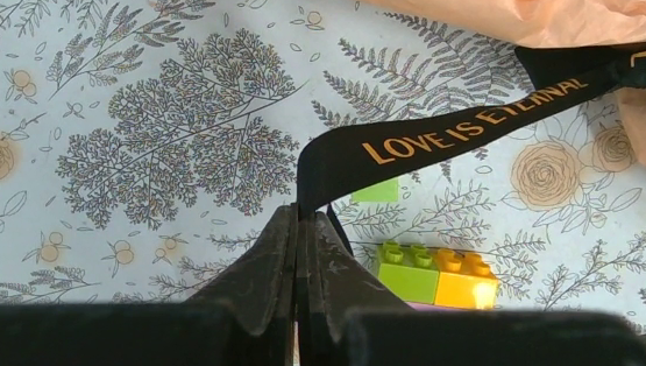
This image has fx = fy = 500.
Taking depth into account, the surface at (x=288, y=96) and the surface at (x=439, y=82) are 86 millimetres apart.
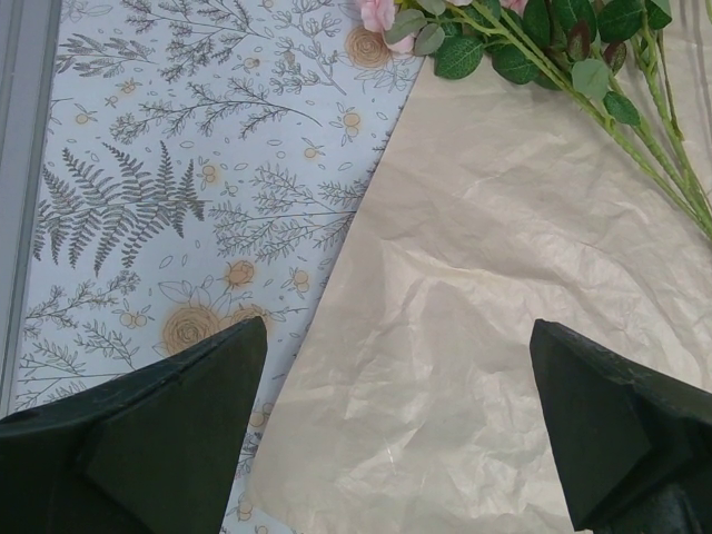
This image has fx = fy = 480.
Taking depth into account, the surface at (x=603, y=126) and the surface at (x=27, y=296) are 447 millimetres apart.
